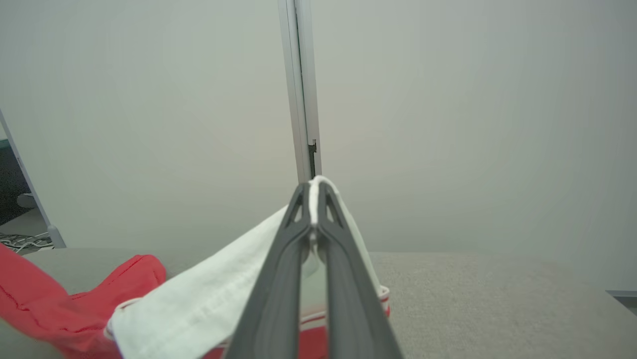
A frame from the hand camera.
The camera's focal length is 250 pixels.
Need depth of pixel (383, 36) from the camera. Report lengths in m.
0.509 m
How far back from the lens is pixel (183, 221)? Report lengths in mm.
760 mm
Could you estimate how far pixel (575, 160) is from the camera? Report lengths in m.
0.532 m
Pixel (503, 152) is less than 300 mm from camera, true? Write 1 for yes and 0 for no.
0
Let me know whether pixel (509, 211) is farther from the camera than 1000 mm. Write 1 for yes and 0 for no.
0
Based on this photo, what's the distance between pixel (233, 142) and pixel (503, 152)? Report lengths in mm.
660 mm
